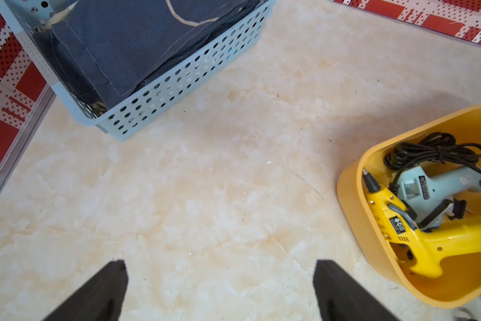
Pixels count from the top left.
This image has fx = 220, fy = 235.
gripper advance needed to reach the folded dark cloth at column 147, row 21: 246 mm
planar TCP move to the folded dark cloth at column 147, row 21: 89 mm left and 95 mm up
